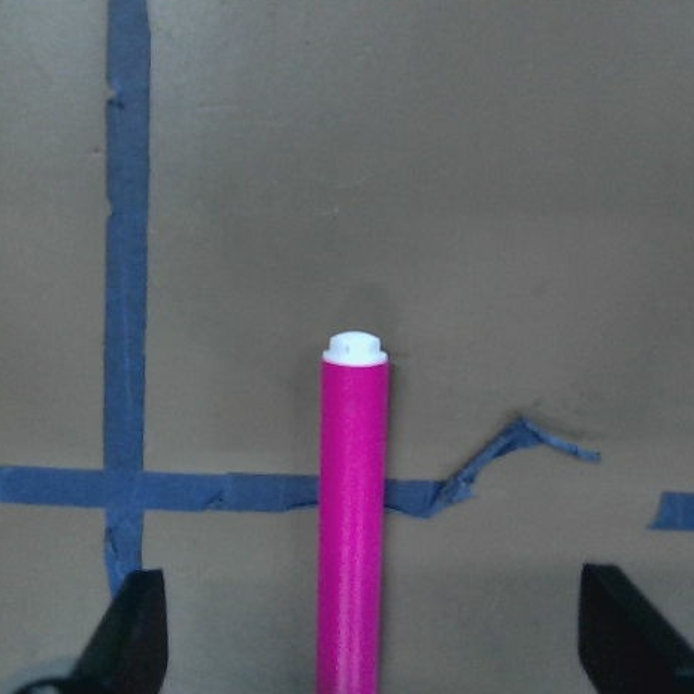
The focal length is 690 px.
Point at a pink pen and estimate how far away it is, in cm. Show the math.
Location: (352, 361)
Opposite edges: (320, 512), (383, 513)
Size in the image = √((383 − 320)² + (513 − 512)²) = 63 px
Actual size ≈ 1.5 cm
Depth = focal length × actual size ÷ size in the image = 690 × 1.5 ÷ 63 = 16.4 cm
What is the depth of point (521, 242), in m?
0.167
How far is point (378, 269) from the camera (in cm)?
16.8
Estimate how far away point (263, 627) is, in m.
0.180
